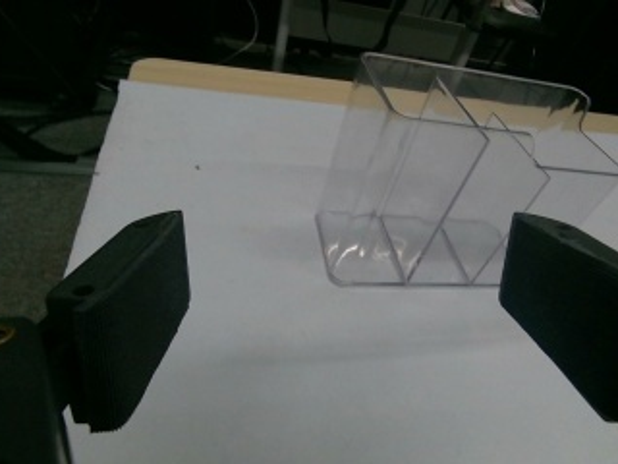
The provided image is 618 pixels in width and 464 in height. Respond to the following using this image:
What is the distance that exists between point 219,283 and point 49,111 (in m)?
1.331

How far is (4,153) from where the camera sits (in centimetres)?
111.5

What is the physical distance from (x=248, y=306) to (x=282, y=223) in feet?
0.213

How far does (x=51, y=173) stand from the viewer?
1123mm

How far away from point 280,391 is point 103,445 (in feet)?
0.225

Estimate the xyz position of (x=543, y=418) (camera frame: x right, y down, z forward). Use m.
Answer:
(0.111, 0.088, 0.193)

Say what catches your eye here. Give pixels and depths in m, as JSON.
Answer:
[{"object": "organizer", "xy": [450, 184], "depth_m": 0.200}]

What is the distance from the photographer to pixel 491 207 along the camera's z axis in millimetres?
212

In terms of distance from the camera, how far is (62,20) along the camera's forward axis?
1.106 meters

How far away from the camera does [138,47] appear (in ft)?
5.549

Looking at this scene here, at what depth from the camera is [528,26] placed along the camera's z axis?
5.140 ft

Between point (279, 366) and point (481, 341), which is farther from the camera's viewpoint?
point (481, 341)

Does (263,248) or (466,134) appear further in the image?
(263,248)

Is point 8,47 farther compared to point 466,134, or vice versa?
point 8,47

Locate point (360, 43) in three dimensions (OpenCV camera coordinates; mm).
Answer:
(183, -669, 1482)

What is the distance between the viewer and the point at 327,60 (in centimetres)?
195.9

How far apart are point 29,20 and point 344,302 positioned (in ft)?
4.173

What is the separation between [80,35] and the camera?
1.187 meters
